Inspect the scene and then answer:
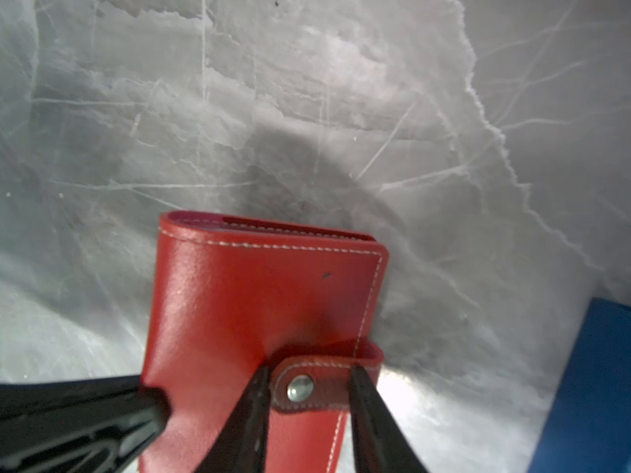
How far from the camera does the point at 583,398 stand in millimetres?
92

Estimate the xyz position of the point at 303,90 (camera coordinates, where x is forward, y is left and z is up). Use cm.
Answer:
(10.1, 0.5, 5.3)

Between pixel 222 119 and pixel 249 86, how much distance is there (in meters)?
0.017

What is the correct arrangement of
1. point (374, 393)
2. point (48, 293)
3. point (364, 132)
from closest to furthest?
point (374, 393)
point (364, 132)
point (48, 293)

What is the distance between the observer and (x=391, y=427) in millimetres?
65

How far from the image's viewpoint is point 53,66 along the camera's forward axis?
12.5 centimetres

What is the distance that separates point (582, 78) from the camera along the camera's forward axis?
83 mm

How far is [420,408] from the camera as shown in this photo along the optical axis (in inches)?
4.38

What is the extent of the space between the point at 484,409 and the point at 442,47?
0.413 ft

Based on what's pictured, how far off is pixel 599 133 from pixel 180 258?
0.439 ft

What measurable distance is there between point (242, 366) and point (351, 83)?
3.98 inches

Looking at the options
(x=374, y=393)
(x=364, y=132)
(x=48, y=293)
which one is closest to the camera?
(x=374, y=393)

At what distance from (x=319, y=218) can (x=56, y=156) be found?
142mm

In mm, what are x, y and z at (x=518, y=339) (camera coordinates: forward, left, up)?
(99, -74, -35)

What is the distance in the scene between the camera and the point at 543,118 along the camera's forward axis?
0.087m

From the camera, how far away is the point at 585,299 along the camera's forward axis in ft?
0.305

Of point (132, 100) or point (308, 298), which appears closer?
point (308, 298)

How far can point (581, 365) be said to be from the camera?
93mm

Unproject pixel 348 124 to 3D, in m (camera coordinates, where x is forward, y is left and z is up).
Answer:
(0.100, -0.012, 0.040)

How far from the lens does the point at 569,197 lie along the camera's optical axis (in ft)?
0.291

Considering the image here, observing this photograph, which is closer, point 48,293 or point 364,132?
point 364,132

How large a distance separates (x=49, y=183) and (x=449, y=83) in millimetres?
194

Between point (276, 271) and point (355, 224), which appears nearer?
point (276, 271)
